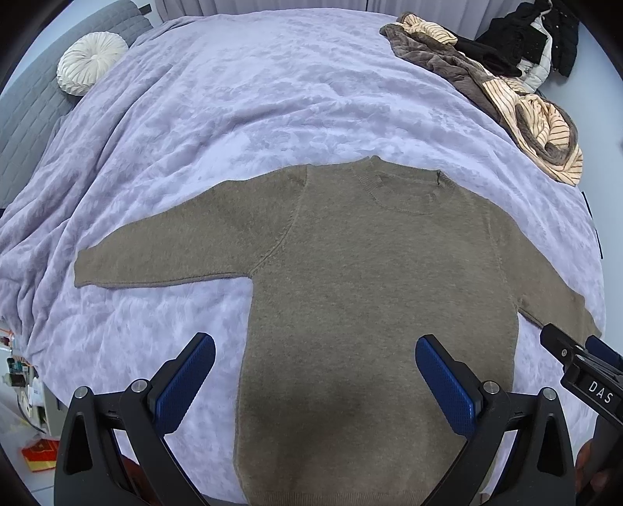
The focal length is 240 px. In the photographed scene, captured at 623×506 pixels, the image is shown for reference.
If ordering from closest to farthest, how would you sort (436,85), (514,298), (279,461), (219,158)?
1. (279,461)
2. (514,298)
3. (219,158)
4. (436,85)

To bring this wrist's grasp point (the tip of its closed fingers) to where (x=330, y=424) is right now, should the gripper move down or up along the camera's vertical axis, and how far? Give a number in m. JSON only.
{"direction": "down", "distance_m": 0.167}

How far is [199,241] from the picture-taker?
341 millimetres

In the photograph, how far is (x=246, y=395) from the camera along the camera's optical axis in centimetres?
27.0

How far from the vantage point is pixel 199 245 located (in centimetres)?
34.0

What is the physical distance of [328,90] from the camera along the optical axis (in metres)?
0.442

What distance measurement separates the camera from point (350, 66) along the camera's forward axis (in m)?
0.454

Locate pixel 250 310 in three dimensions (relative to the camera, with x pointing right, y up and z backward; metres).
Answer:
(-0.083, -0.060, -0.309)

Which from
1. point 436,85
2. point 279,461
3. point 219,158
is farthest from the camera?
point 436,85

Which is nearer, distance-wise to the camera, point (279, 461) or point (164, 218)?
point (279, 461)

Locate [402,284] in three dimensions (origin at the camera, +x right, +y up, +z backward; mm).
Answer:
(122, -27, -315)

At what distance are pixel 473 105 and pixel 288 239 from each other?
2.000ft

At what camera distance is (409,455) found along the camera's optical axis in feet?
0.758

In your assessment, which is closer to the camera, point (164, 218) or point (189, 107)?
point (164, 218)

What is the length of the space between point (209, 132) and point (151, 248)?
26.3 centimetres

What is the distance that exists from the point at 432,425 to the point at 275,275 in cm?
30.6

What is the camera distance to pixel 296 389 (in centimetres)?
27.4

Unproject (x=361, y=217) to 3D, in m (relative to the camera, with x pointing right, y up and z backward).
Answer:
(0.073, 0.072, -0.350)

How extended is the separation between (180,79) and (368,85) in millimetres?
558

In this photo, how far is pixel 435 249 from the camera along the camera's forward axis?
1.087 feet

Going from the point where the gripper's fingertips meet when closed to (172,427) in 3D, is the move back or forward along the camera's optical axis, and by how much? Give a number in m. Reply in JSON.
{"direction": "back", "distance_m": 0.068}

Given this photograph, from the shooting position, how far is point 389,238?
33.8 cm

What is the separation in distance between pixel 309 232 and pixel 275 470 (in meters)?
0.342

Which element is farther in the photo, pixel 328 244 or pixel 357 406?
pixel 328 244

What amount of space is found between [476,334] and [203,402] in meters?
0.402

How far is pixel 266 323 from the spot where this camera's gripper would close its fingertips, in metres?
0.185

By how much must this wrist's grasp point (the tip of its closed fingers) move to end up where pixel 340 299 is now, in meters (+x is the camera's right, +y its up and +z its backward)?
(0.036, -0.009, -0.179)
